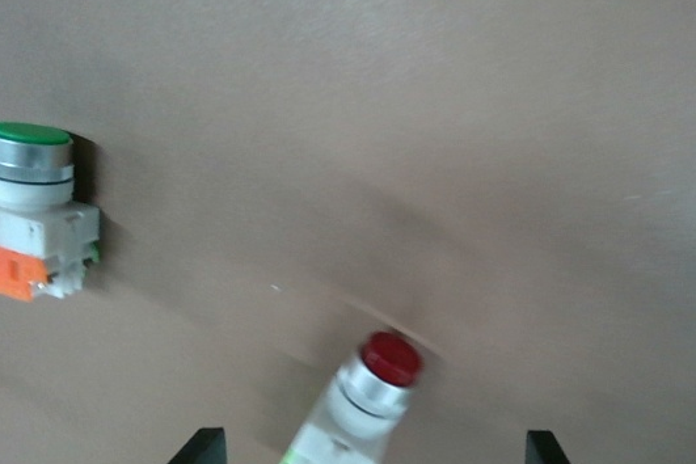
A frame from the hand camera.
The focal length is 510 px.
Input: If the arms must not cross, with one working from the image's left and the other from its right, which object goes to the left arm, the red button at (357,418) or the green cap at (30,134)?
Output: the green cap
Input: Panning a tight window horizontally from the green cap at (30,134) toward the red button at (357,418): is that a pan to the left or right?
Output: right
